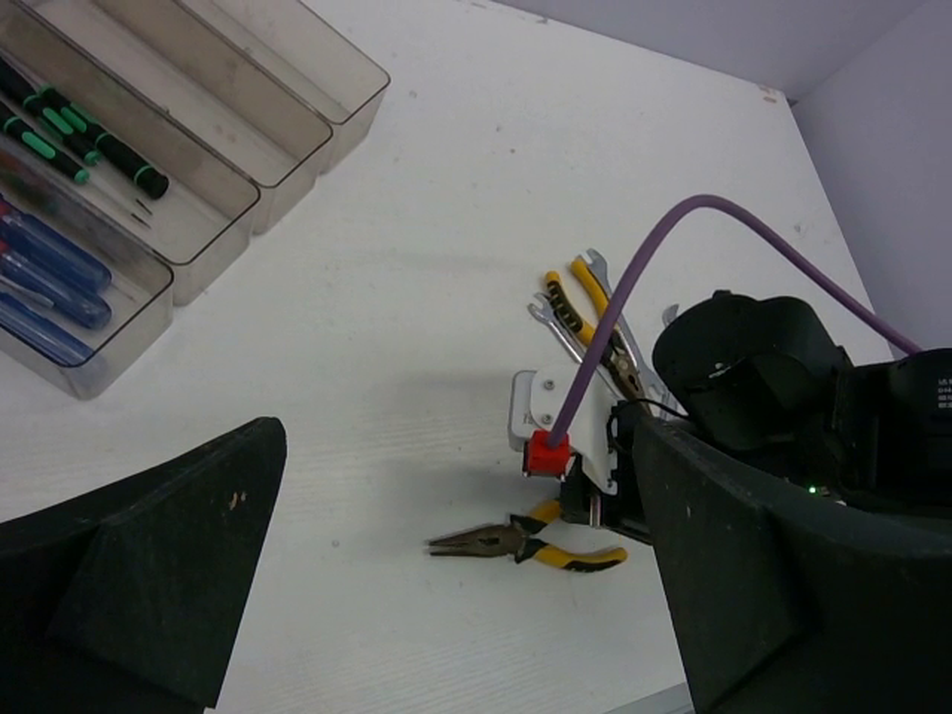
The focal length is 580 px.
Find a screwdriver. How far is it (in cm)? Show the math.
Location: (143, 174)
Edges: (44, 88), (164, 192)
Size in pixels = √((164 - 44)² + (192 - 88)²) = 159 px
True size ≈ 9.8 cm
Distance = focal length · true size / size in pixels = 580 · 9.8 / 159 = 35.7 cm
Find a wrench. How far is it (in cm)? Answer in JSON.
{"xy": [597, 261], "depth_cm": 55.6}
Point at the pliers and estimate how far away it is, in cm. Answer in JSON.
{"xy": [491, 542], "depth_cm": 41.0}
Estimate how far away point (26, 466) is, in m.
0.313
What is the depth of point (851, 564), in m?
0.062
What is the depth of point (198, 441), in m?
0.355
